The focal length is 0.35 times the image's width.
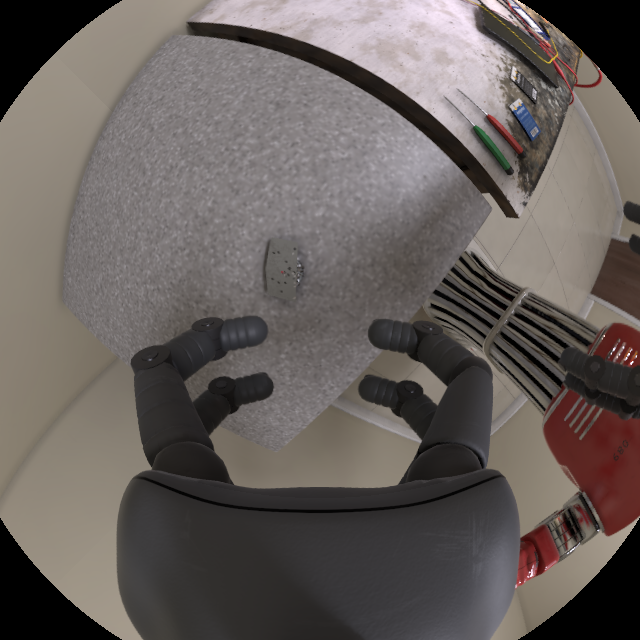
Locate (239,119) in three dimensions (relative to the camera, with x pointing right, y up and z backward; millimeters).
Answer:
(-84, 209, -160)

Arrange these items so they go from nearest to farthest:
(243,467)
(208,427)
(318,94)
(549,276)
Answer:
1. (208,427)
2. (318,94)
3. (243,467)
4. (549,276)

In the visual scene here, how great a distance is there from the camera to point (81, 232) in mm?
189

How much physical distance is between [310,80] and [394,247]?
211 mm

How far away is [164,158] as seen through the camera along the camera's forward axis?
0.169 meters

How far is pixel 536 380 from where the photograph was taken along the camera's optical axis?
347mm

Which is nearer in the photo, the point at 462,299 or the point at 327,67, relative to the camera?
the point at 327,67

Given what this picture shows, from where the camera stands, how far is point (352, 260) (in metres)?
0.225

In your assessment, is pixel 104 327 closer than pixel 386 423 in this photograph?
Yes

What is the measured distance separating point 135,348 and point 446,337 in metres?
0.387

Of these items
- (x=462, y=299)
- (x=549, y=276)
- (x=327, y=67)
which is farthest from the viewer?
(x=549, y=276)

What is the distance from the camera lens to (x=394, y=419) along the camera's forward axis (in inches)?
54.29

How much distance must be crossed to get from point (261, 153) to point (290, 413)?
331mm

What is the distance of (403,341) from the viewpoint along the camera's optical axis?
10.2cm

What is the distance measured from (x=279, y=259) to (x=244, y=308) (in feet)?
0.237

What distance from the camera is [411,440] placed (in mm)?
1339

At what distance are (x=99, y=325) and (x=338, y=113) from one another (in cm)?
45.4

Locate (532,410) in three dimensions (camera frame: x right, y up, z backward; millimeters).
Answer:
(1790, -762, -1199)

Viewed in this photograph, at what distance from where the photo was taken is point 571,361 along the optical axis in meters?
0.074

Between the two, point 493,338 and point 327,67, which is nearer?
point 327,67

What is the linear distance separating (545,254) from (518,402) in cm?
127.0

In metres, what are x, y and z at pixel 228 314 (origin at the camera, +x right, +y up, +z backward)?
(-0.106, 0.006, -0.248)

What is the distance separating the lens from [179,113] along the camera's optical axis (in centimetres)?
14.6
